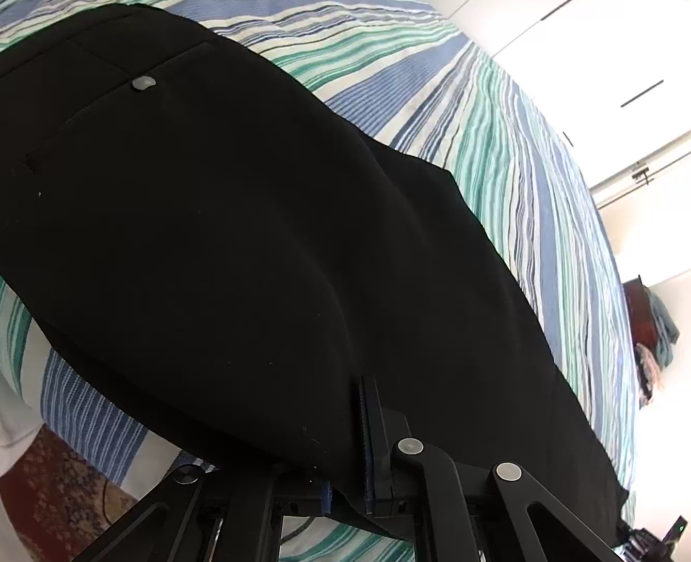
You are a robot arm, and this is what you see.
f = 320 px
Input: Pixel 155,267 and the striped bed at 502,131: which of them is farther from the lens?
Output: The striped bed at 502,131.
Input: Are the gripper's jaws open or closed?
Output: The gripper's jaws are closed.
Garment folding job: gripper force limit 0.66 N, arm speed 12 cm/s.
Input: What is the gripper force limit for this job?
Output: The gripper force limit is 0.66 N.
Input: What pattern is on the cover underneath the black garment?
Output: Blue, green and white stripes
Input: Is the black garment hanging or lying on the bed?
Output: Lying
